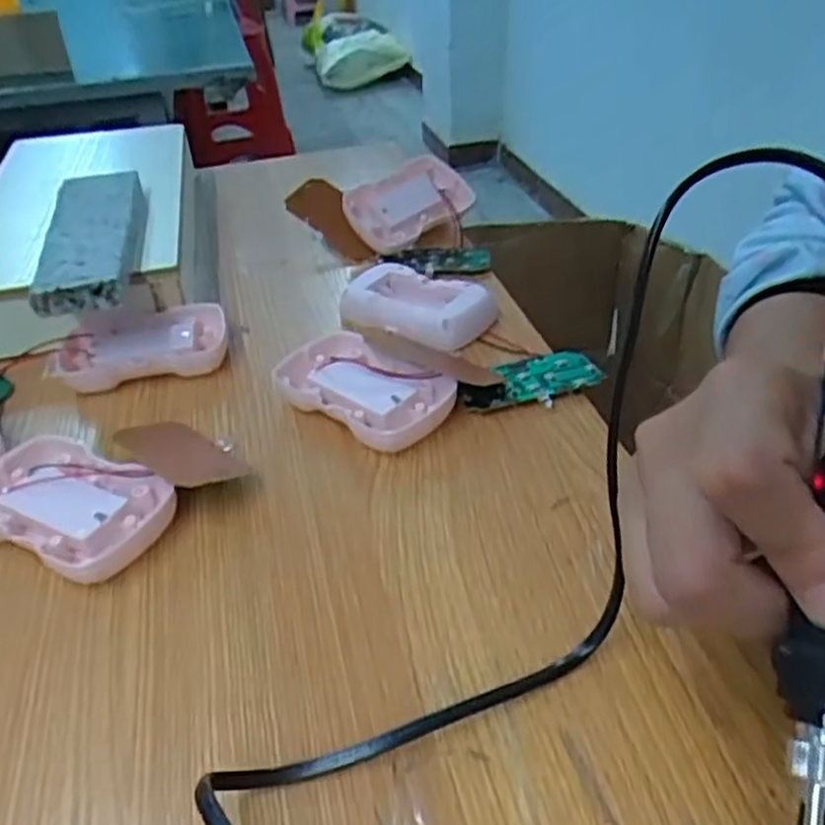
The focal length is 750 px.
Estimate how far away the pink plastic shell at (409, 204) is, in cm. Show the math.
Edge pixels: (353, 230), (462, 177)
Physical size ≈ 8.2 cm
Size in the image = √((462 − 353)² + (230 − 177)²) = 121 px
Depth = focal length × physical size ÷ size in the image = 750 × 8.2 ÷ 121 = 50.8 cm
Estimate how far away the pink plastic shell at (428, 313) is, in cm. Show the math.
Edge pixels: (344, 288), (493, 323)
Physical size ≈ 8.8 cm
Size in the image = √((493 − 344)² + (323 − 288)²) = 153 px
Depth = focal length × physical size ÷ size in the image = 750 × 8.8 ÷ 153 = 43.1 cm
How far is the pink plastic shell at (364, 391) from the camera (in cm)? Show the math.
Edge pixels: (286, 356), (437, 428)
Physical size ≈ 8.3 cm
Size in the image = √((437 − 286)² + (428 − 356)²) = 167 px
Depth = focal length × physical size ÷ size in the image = 750 × 8.3 ÷ 167 = 37.3 cm
